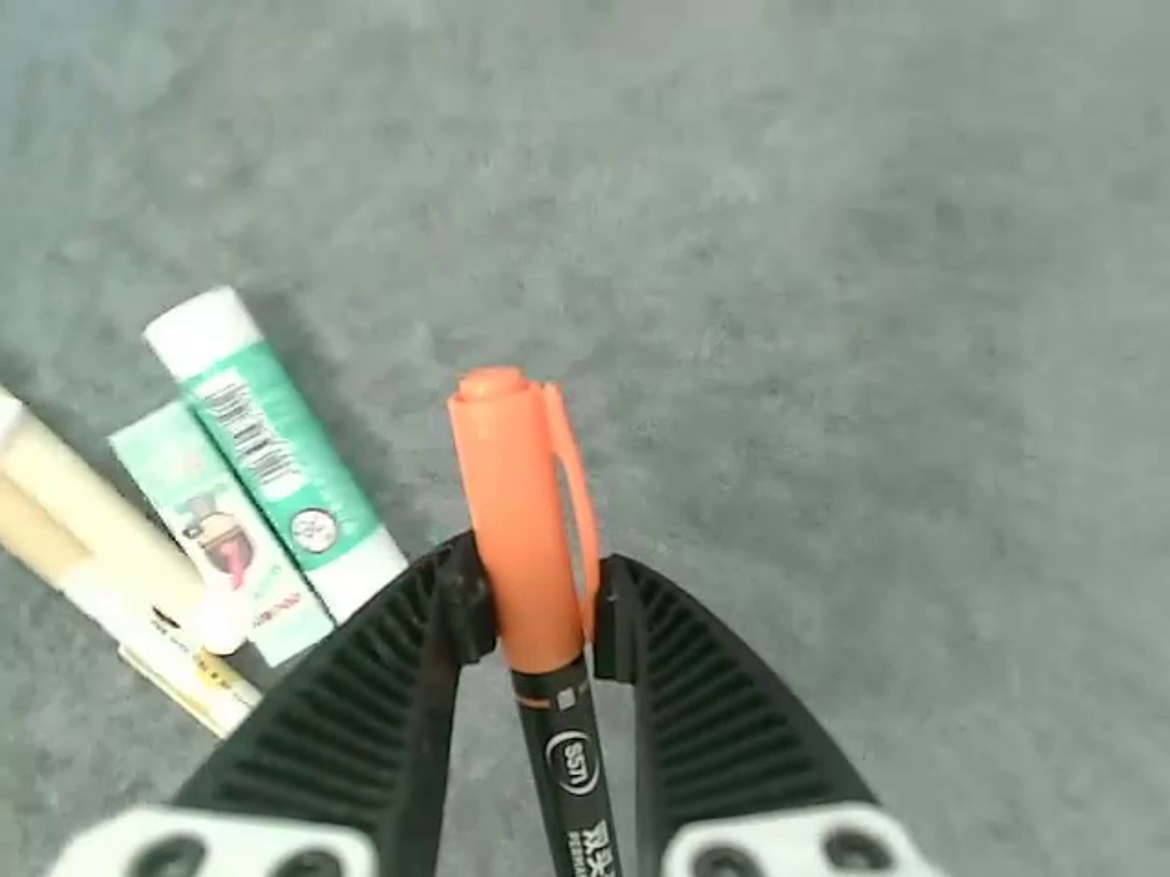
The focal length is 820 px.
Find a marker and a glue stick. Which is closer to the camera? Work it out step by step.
Marker: pixel (509, 419), depth ≈ 11.8 cm
Glue stick: pixel (205, 338), depth ≈ 16.7 cm
Compare the depths: 11.8 < 16.7
Closer: marker
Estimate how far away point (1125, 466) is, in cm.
25.3
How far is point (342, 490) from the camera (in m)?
0.178
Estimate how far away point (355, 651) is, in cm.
10.1
